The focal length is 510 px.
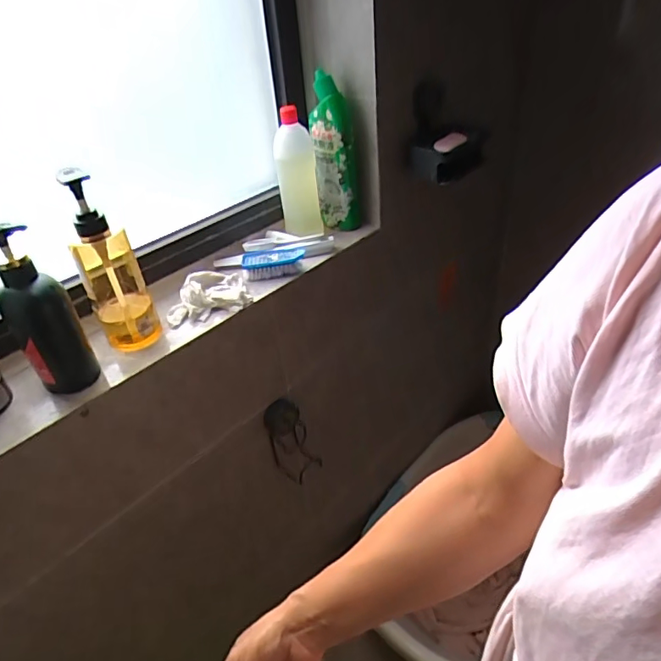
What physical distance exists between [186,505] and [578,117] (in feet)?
3.813

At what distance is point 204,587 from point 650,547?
938mm

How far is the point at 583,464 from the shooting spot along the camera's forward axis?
26.8cm

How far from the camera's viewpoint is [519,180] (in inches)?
45.81

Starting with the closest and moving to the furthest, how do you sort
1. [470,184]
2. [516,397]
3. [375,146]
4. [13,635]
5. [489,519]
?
[516,397], [489,519], [13,635], [375,146], [470,184]

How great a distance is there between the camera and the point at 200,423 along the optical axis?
27.75 inches

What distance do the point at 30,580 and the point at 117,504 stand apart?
0.122 metres

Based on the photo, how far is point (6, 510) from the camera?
56.3cm

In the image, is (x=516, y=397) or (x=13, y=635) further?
(x=13, y=635)

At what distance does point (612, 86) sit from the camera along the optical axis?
3.889ft

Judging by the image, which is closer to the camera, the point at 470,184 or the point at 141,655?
the point at 141,655

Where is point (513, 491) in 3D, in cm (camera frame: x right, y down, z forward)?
(12.3, 10.9, 34.5)

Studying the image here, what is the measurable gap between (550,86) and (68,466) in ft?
3.754

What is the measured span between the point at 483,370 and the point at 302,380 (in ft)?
2.333

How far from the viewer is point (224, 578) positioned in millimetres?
1013

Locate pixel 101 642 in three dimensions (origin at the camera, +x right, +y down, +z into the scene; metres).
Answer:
(-0.343, 0.468, 0.769)

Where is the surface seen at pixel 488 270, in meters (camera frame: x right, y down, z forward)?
(0.389, -0.147, 1.263)

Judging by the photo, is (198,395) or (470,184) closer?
(198,395)

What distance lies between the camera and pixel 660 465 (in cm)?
20.8

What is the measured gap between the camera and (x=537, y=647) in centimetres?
28.4

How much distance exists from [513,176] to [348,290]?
53.3 cm

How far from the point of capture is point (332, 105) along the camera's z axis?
2.563ft

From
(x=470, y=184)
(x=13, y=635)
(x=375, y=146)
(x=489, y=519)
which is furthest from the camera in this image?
(x=470, y=184)
